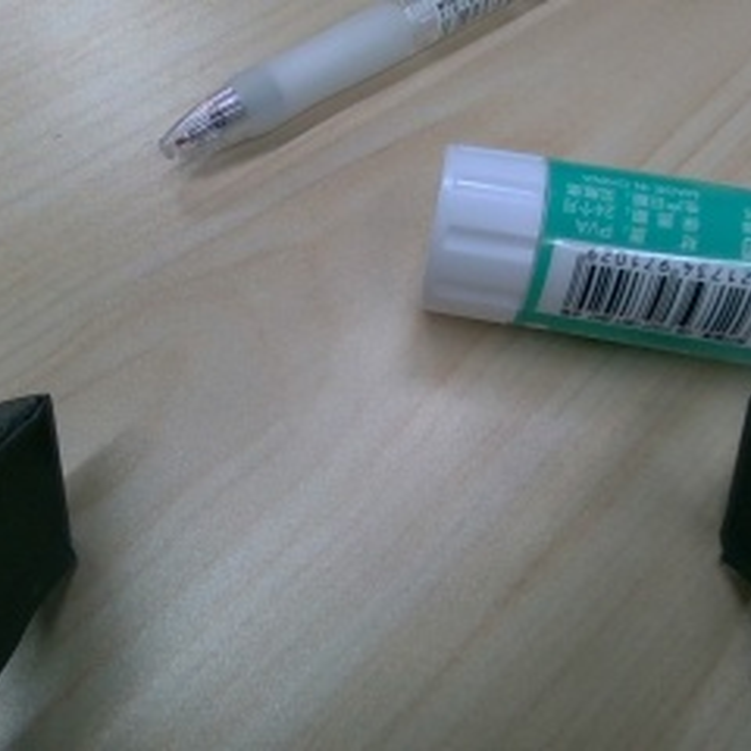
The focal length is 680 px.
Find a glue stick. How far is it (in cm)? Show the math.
Location: (730, 264)
Edges: (703, 355), (731, 189)
Size in pixels = sqrt((731 - 703)^2 + (355 - 189)^2) = 168 px
Physical size ≈ 2.3 cm
Distance = focal length * physical size / size in pixels = 680 * 2.3 / 168 = 9.3 cm
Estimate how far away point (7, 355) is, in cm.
10.9
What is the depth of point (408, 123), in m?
0.132
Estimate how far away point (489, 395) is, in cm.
10.6
